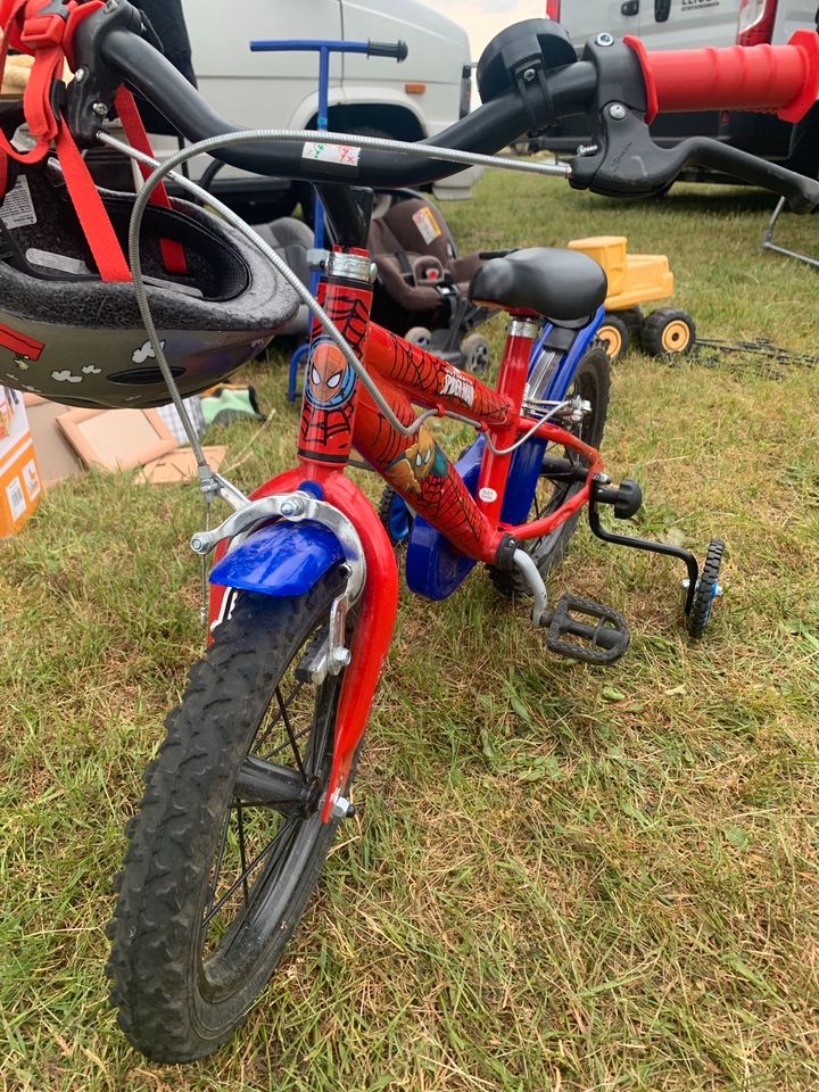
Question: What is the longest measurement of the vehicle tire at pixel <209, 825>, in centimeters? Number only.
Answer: 31.6

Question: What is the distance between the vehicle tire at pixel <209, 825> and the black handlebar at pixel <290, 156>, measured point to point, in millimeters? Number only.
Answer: 381

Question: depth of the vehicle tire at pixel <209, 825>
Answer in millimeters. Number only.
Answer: 616

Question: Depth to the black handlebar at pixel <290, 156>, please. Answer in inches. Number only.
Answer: 22.8

